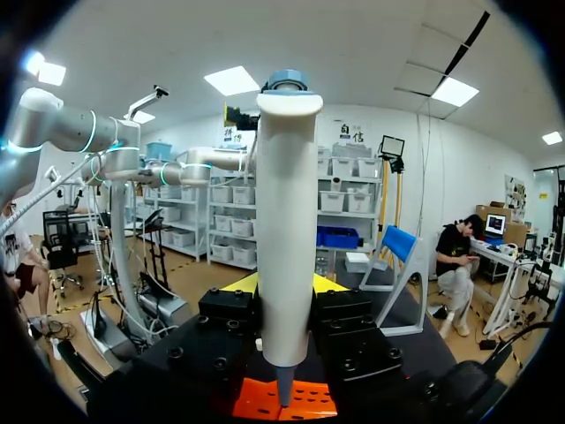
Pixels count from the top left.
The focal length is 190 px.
### The spot at pixel x=166, y=78 or the spot at pixel x=419, y=132: which one is nearer the camera?
The spot at pixel x=166, y=78

### Which of the spot at pixel x=400, y=330 and the spot at pixel x=363, y=122 is at the front, depth-wise?
The spot at pixel x=400, y=330

### Work out how far the spot at pixel x=258, y=63 is from the camera's viewpoint. Give it in feet.
5.6 ft

### What is the distance between the camera and the spot at pixel x=175, y=240 in feet?
9.5 ft

### Checking: how far is the spot at pixel x=363, y=122 from the spot at pixel x=175, y=240 in feet?
12.3 ft

